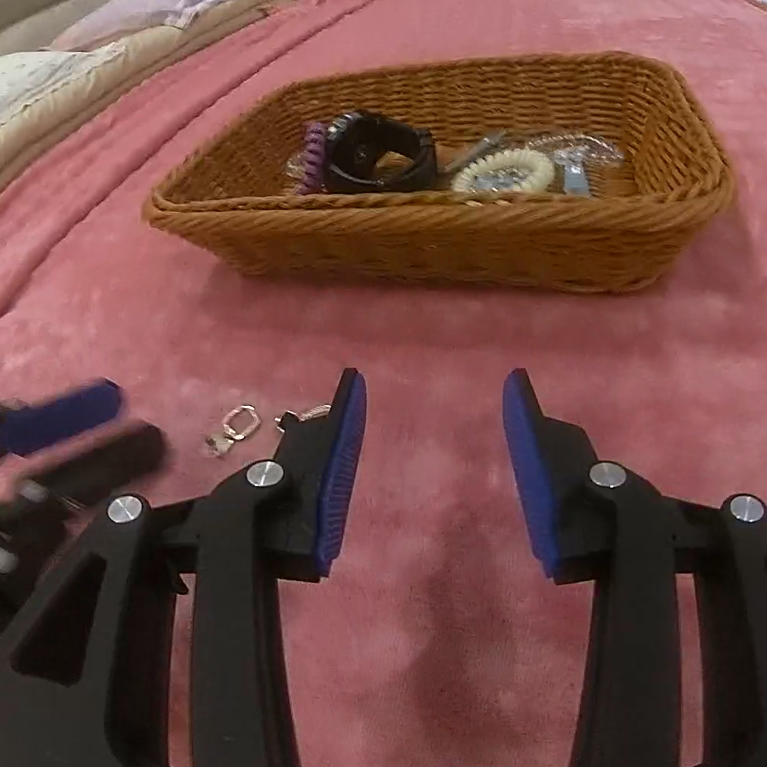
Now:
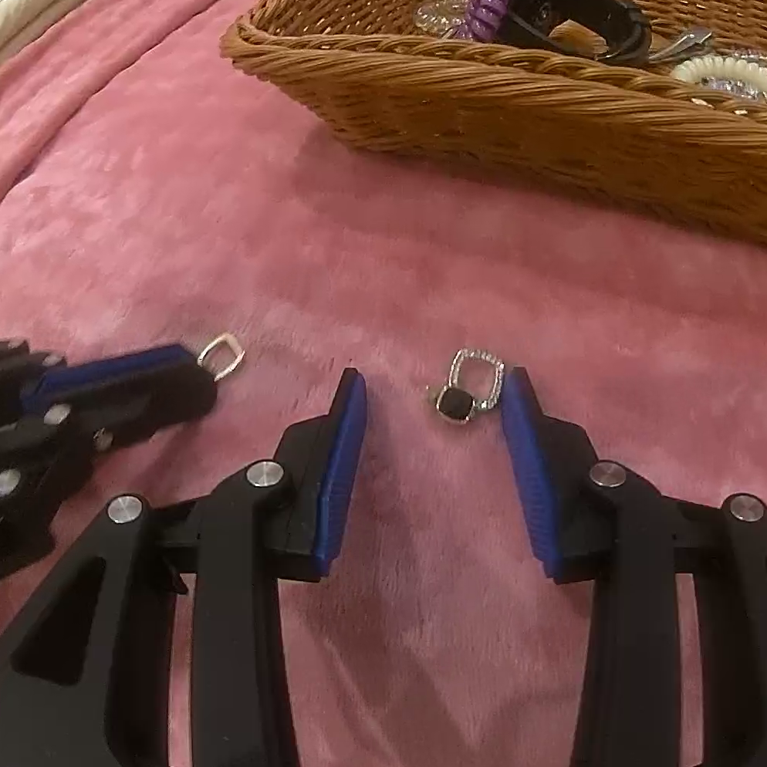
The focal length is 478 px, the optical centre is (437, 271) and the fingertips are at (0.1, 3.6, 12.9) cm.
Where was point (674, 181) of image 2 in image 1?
[437, 259]
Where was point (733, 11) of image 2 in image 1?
[533, 105]
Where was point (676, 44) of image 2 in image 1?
[473, 150]
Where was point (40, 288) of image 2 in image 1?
[30, 392]
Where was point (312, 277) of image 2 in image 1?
[212, 363]
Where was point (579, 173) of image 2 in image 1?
[376, 267]
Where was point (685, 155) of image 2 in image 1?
[433, 240]
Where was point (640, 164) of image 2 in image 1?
[409, 253]
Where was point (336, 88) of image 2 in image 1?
[212, 236]
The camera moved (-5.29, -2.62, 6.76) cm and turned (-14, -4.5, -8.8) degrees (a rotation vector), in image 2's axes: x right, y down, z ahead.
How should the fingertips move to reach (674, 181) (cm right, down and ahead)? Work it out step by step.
Same point in image 1: (437, 259)
Lens distortion: too large to triangulate
Estimated depth ≈ 12.9 cm
Right of the camera ≈ 7.1 cm
Down from the camera ≈ -2.7 cm
Offset = (right, down, depth) - fingertips = (7.1, -2.7, 12.9) - (0.1, 3.6, 12.9) = (7.0, -6.3, 0.0) cm
Would closing now pinch that exact spot? no
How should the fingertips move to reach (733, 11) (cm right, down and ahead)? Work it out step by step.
Same point in image 1: (533, 105)
Lens distortion: too large to triangulate
Estimated depth ≈ 19.2 cm
Right of the camera ≈ 16.0 cm
Down from the camera ≈ -14.0 cm
Offset = (right, down, depth) - fingertips = (16.0, -14.0, 19.2) - (0.1, 3.6, 12.9) = (15.9, -17.6, 6.3) cm
Would closing now pinch that exact spot? no
